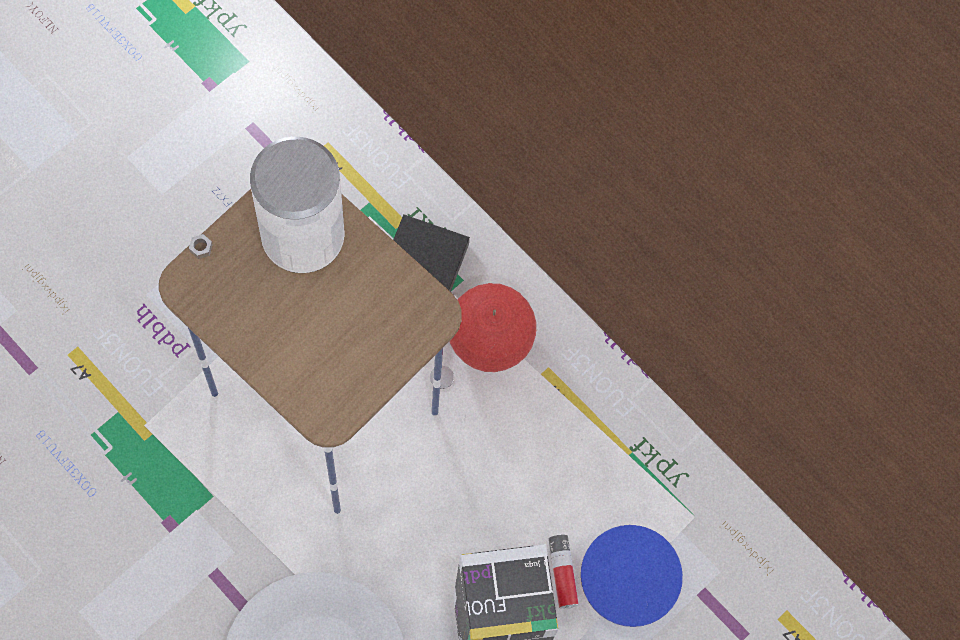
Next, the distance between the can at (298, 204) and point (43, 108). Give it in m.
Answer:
0.57 meters
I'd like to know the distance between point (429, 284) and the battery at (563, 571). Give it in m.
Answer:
0.35 meters
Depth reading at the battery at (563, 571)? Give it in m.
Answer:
1.62 meters
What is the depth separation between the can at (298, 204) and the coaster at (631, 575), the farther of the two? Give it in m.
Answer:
0.34 meters
